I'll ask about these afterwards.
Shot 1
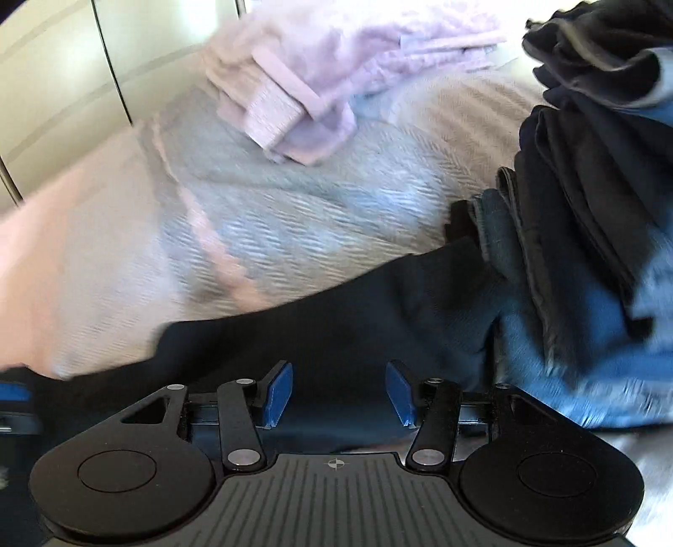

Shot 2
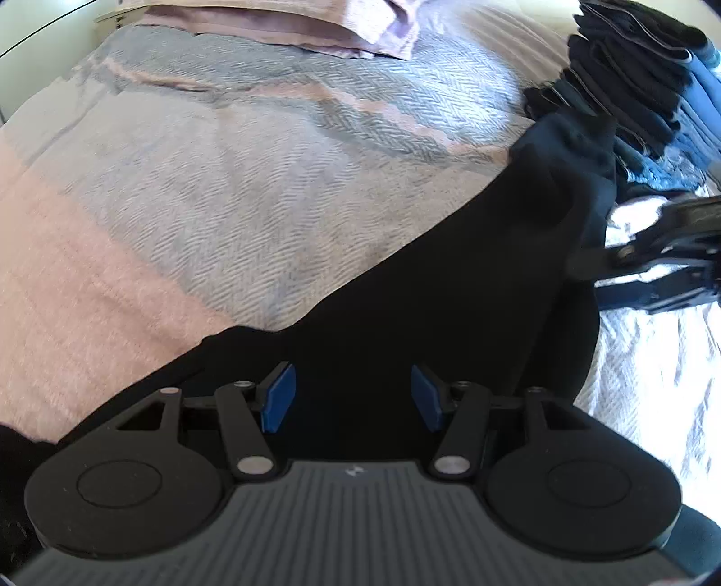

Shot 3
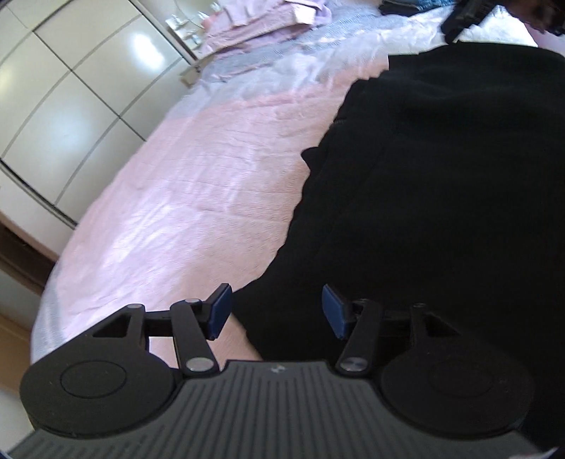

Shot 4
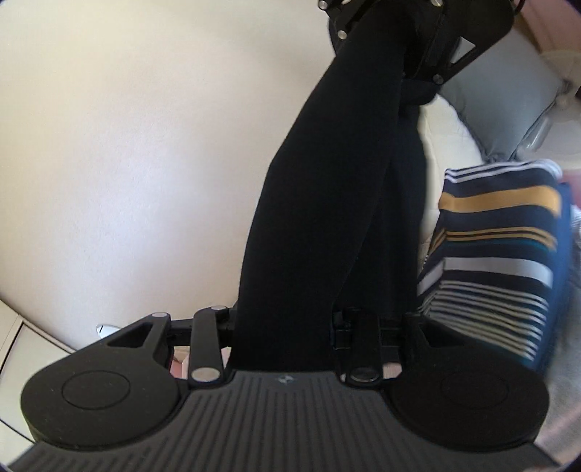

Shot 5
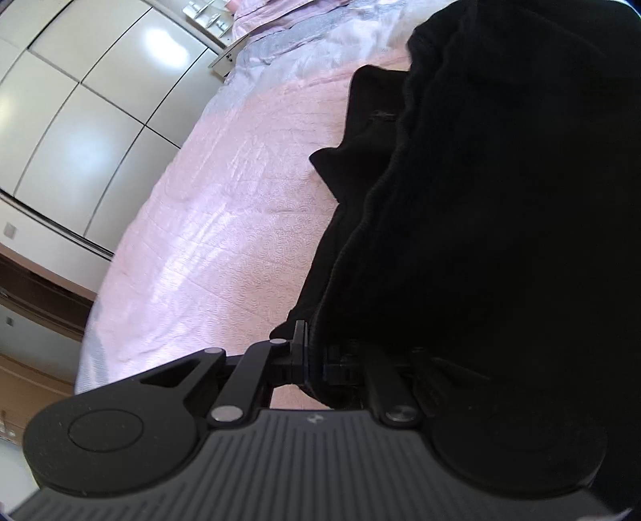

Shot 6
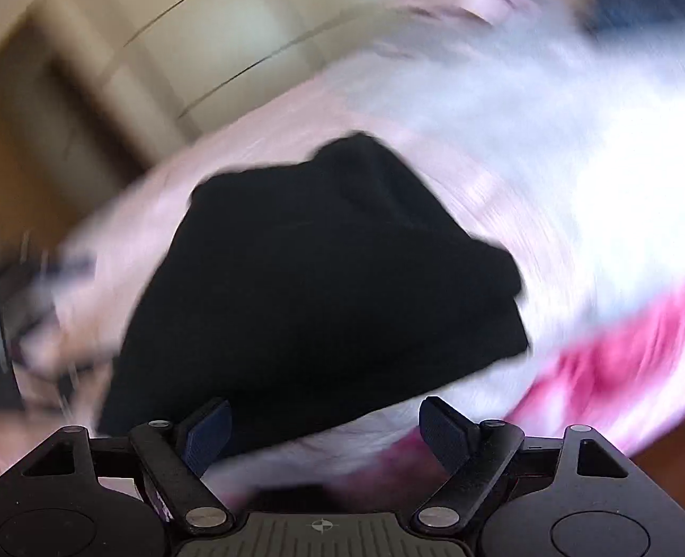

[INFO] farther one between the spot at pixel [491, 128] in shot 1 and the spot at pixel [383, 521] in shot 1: the spot at pixel [491, 128] in shot 1
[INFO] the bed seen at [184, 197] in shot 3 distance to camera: 52.8 centimetres
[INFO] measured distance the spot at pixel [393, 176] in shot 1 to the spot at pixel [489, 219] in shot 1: 14.6 centimetres
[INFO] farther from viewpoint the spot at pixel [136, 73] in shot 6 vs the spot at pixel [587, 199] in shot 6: the spot at pixel [136, 73] in shot 6
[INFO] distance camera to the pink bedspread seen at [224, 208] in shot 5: 56.4 centimetres
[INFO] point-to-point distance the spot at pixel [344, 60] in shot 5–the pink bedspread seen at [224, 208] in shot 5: 41.3 centimetres
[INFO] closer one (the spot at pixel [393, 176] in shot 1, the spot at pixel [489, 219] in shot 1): the spot at pixel [489, 219] in shot 1
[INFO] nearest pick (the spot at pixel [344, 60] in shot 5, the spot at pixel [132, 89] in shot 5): the spot at pixel [344, 60] in shot 5
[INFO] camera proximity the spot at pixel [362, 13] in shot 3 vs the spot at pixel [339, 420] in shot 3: the spot at pixel [339, 420] in shot 3
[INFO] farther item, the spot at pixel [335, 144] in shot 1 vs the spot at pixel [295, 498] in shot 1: the spot at pixel [335, 144] in shot 1
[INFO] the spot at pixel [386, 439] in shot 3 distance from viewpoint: 3.6 centimetres
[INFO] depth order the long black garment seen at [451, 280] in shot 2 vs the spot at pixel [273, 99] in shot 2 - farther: the spot at pixel [273, 99] in shot 2
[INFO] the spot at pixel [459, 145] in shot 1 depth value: 35.0 centimetres
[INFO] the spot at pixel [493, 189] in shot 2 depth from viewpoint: 22.5 centimetres
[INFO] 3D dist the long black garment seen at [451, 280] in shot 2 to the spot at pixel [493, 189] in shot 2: 8.7 centimetres
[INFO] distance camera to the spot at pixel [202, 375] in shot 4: 6.1 centimetres
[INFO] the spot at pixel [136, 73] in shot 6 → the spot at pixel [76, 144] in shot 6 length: 125.0 centimetres
